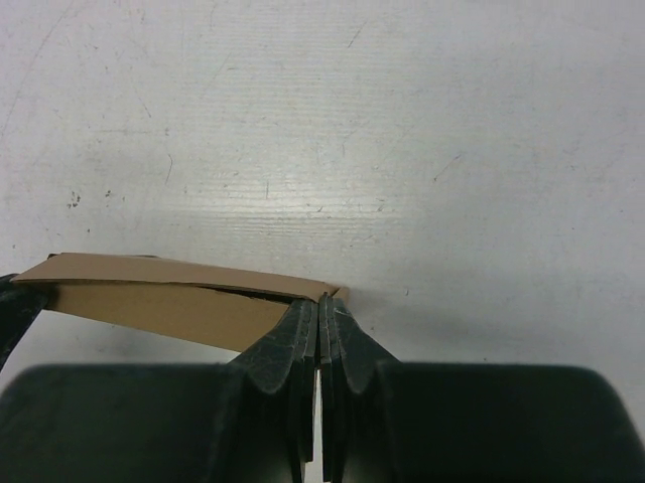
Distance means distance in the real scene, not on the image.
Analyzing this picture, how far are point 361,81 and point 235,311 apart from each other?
0.16 m

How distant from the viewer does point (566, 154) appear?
8.76 inches

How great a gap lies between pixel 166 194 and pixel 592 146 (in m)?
0.26

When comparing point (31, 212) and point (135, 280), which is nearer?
point (135, 280)

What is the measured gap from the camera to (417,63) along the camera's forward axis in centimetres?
23.7

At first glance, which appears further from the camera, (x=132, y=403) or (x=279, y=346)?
(x=279, y=346)

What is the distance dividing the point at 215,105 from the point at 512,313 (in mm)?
221

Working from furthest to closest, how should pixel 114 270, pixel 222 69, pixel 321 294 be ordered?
pixel 222 69 → pixel 114 270 → pixel 321 294

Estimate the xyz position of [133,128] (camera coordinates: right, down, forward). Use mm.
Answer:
(-125, -75, 263)

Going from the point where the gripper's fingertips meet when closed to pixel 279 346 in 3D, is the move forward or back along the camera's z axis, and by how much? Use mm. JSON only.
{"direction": "back", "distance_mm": 58}

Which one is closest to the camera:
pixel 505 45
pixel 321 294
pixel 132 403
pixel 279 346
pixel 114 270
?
pixel 132 403

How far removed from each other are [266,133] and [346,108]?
0.170ft

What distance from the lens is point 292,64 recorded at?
0.813 feet

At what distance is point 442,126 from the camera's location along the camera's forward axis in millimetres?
233

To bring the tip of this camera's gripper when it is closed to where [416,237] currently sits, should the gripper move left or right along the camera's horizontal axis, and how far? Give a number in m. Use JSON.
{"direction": "right", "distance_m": 0.059}

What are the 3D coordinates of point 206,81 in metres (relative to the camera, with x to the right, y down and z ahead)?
(-0.074, -0.103, 0.256)

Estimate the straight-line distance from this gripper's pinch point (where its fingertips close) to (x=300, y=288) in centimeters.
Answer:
0.9

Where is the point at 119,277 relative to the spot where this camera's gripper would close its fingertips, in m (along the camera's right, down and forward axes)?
(-0.082, -0.003, 0.018)

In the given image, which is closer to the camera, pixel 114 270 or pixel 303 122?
pixel 114 270

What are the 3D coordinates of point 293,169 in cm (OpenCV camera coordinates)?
(-1.6, -4.4, 24.5)

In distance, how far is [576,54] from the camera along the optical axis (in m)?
0.22

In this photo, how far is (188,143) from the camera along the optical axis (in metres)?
0.26

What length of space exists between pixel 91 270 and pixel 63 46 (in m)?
0.20

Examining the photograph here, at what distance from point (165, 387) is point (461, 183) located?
0.738ft

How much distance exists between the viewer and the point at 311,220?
0.796 ft

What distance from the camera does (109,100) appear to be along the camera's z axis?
266 millimetres

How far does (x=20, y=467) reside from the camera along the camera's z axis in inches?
1.08
